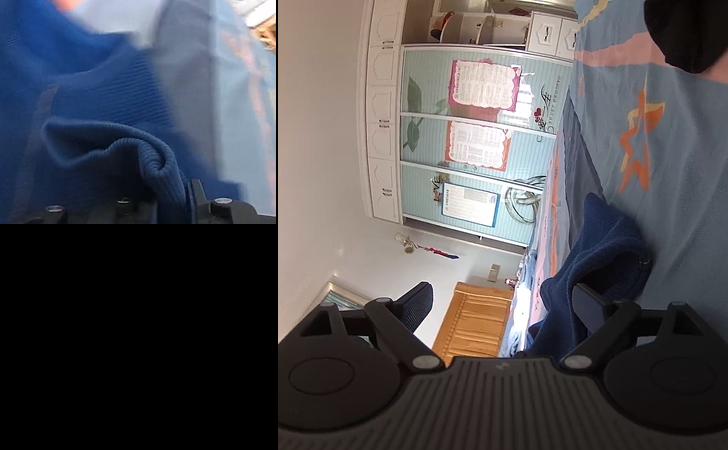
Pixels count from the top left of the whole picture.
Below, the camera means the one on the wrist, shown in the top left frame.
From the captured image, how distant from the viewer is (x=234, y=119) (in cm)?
50.6

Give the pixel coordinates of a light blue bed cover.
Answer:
(255, 94)

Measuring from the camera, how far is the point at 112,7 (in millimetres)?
364

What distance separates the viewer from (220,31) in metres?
0.776

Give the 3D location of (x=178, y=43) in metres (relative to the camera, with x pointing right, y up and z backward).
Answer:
(0.061, 0.104, -0.477)

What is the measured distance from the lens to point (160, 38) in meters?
0.428

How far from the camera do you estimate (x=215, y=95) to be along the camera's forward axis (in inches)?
19.36

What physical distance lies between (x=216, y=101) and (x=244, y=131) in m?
0.087

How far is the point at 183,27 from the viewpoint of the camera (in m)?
0.540

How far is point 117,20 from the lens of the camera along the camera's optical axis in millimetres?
357

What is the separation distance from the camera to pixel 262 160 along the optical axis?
52.6 centimetres

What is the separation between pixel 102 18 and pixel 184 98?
143mm

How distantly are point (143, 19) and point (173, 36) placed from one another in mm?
79

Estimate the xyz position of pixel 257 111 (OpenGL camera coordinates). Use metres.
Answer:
(0.258, 0.001, -0.659)

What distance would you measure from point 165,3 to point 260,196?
35.3 centimetres
